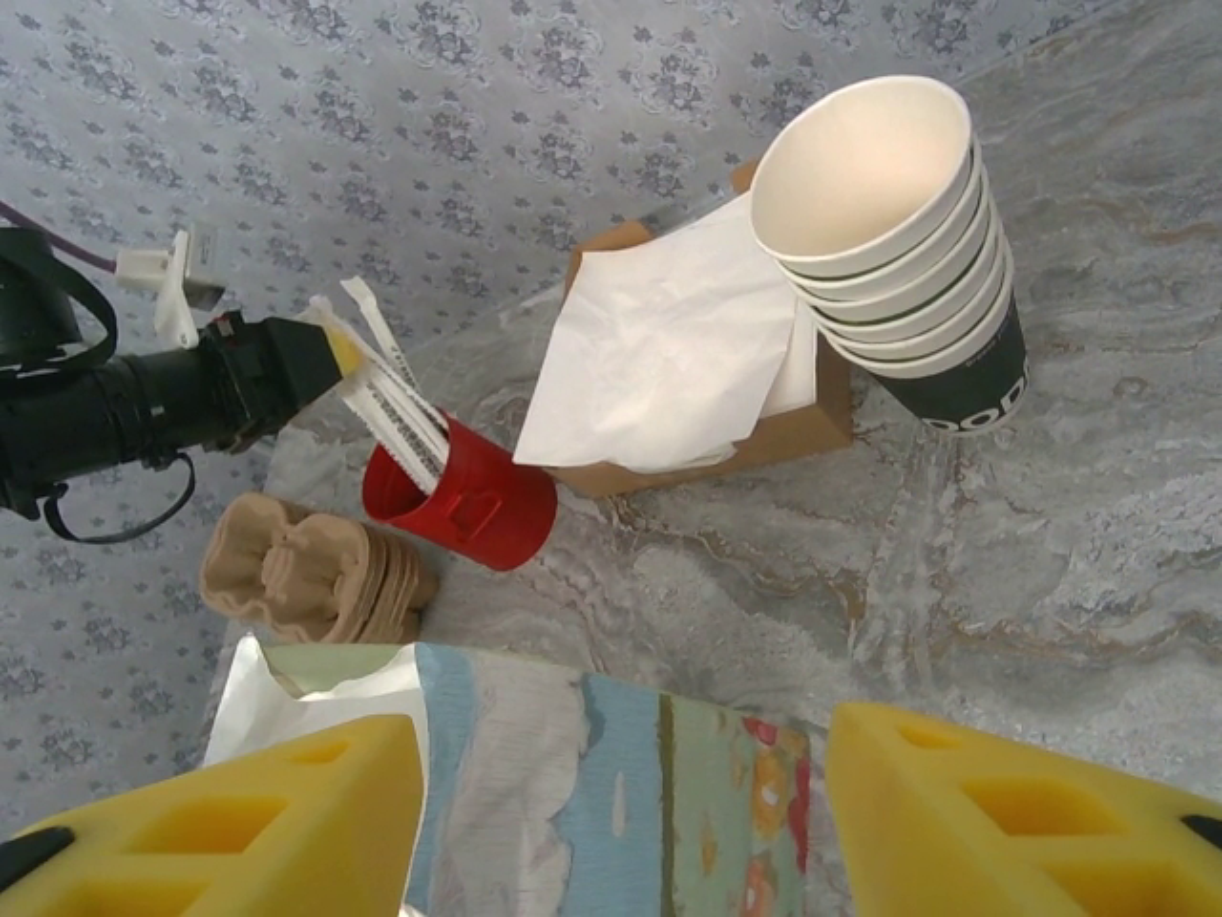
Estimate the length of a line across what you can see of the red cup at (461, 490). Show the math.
Physical size ~ 8.3 cm
Opposite edges: (439, 544), (483, 438)
Size in pixels = sqrt((483 - 439)**2 + (544 - 438)**2) = 115 px
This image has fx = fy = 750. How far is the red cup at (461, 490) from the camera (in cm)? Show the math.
Distance = focal length * physical size / size in pixels = 750 * 8.3 / 115 = 54.1 cm
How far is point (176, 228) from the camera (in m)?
0.697
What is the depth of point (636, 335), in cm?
55.3
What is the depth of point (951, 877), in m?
0.062
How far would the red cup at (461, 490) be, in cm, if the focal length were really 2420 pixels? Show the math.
Distance = focal length * physical size / size in pixels = 2420 * 8.3 / 115 = 174.7 cm
